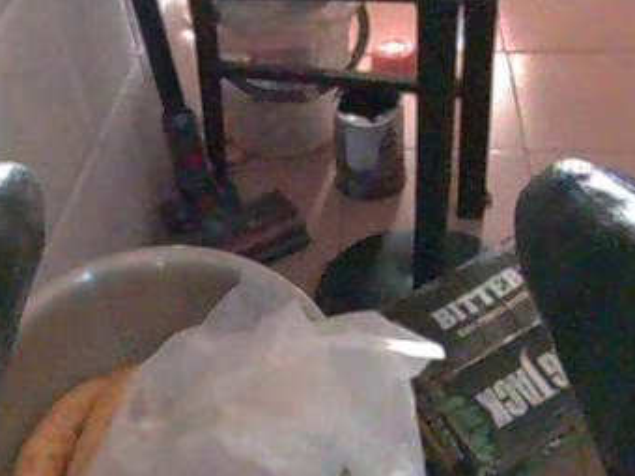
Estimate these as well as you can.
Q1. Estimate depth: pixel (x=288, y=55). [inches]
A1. Pixel (x=288, y=55) sits about 39.3 inches away.

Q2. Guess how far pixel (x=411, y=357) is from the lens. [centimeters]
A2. The camera is 46.7 centimeters from pixel (x=411, y=357).

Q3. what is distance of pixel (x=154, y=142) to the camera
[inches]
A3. It's about 39.6 inches away.

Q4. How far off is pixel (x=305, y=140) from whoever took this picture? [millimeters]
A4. It's about 1129 millimeters away.

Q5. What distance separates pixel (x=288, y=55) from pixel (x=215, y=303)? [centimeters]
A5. Roughly 48.4 centimeters in a straight line.

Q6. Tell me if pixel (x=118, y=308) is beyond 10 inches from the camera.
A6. yep

